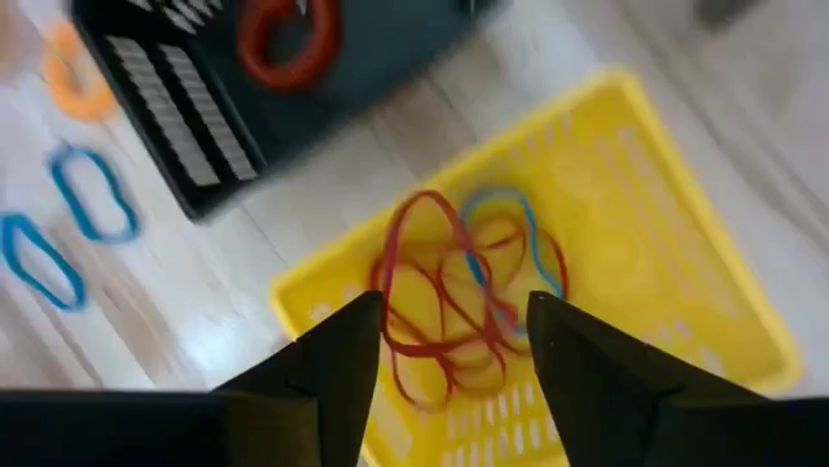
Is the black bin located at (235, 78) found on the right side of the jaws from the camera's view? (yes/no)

no

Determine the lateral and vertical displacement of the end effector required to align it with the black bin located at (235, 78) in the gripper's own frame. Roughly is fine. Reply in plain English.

In the gripper's frame, pointing the fingers straight at the black bin located at (235, 78) calls for a shift of 0.11 metres to the left and 0.06 metres up.

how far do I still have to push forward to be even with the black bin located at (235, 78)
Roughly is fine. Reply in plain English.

Projected onto the approach axis, the distance from the fingertips to the black bin located at (235, 78) comes to 0.14 metres.

